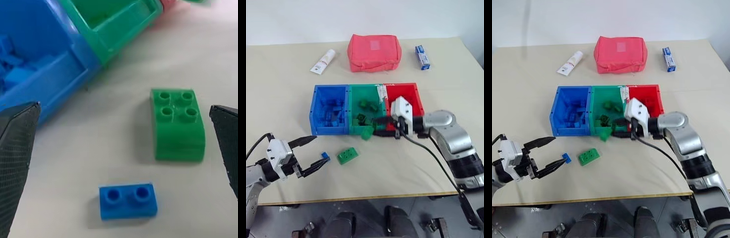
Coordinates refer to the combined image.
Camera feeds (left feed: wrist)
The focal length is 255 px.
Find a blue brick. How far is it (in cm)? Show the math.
Position in the image: (127, 201)
Edges: (99, 203), (156, 200)
Span in the image = sqrt((156 - 99)^2 + (203 - 200)^2) = 57 px
True span: about 3.2 cm
Distance = focal length * true span / span in the image = 255 * 3.2 / 57 = 14.3 cm
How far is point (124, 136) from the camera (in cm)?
19.1
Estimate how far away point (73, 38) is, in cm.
19.3
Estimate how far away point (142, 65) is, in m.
0.254
